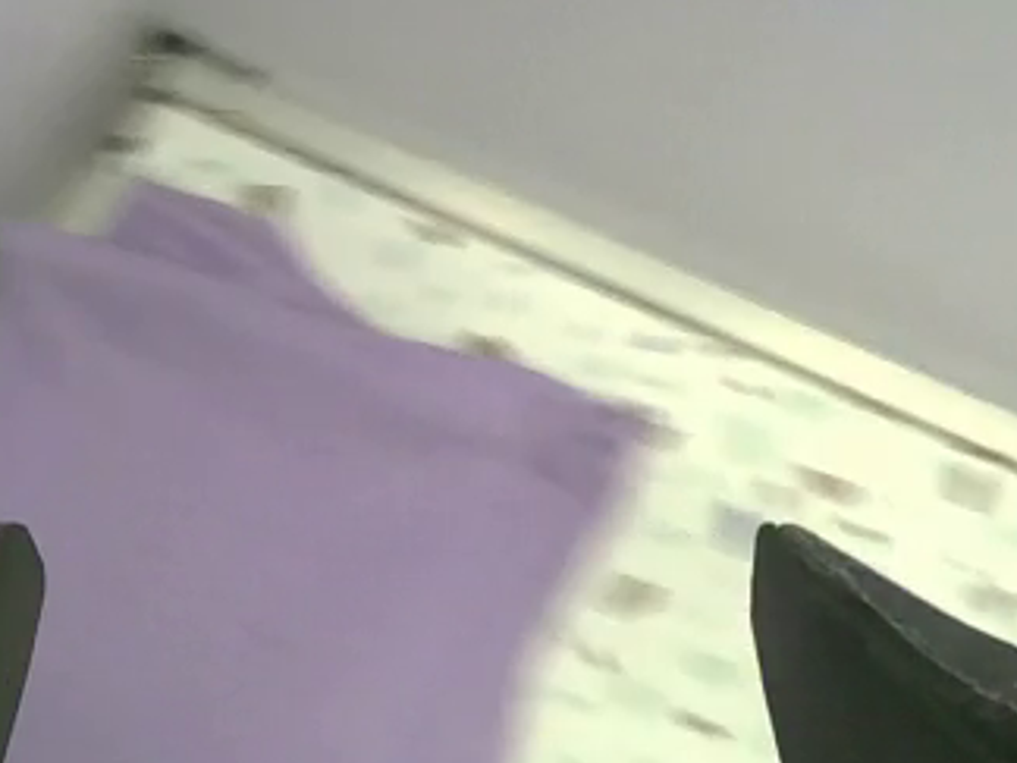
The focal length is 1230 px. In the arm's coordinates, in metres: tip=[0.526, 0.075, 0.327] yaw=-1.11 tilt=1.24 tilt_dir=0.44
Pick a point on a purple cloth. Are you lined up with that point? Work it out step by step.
Purple cloth: at (306, 522)
Where the gripper would land if lowered vertically: (366, 756)
Error right in the picture ≈ -0.025 m
Error up in the picture ≈ 0.084 m
Picture right, in the arm's axes = (cos(yaw), sin(yaw)) = (cos(-1.11), sin(-1.11)) = (0.445, -0.896)
Picture up, in the arm's axes = (-sin(yaw), cos(yaw)) = (0.896, 0.445)
Move = error right × picture right + error up × picture up = -0.025 × (0.445, -0.896) + 0.084 × (0.896, 0.445) = (0.064, 0.060) m
New position = tip + move = (0.526, 0.075) + (0.064, 0.060) = (0.590, 0.135) m
Length of the move = √(0.064² + 0.060²) = 0.088 m
Lined up (within 0.02 m)? 0.088 ≥ 0.02, so no
